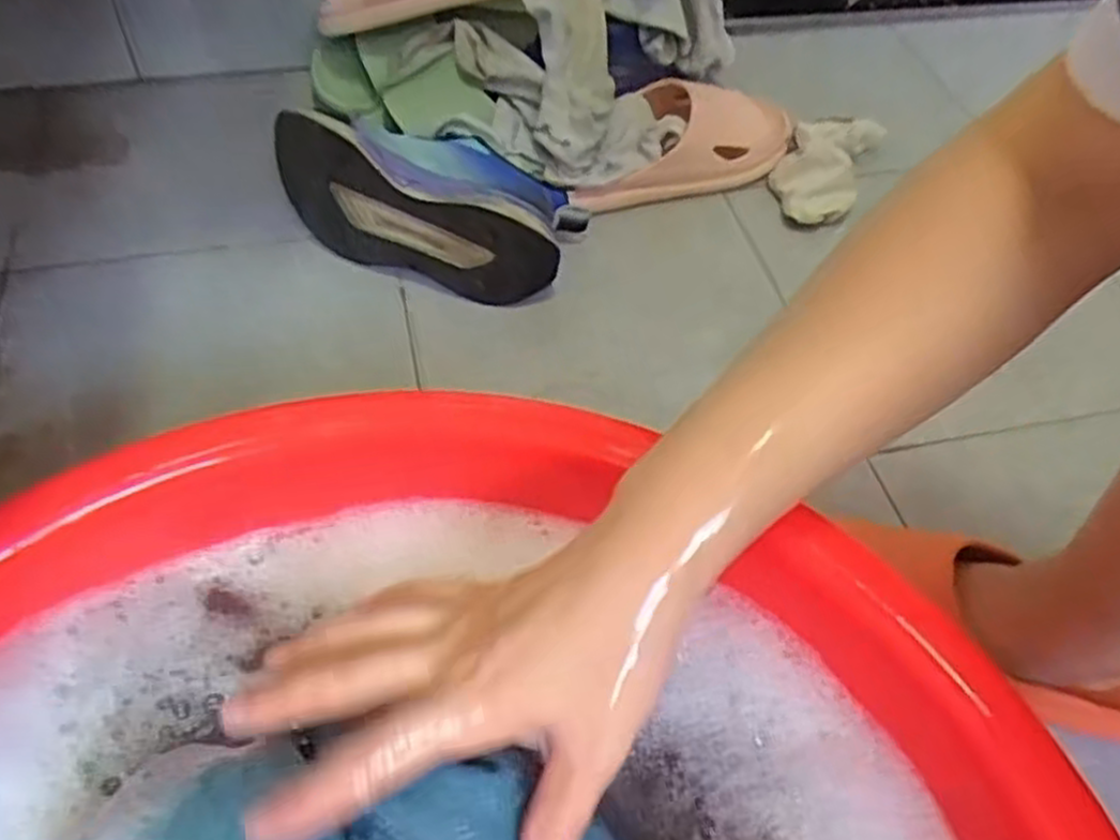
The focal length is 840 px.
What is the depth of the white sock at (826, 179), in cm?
75.5
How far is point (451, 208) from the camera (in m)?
0.60
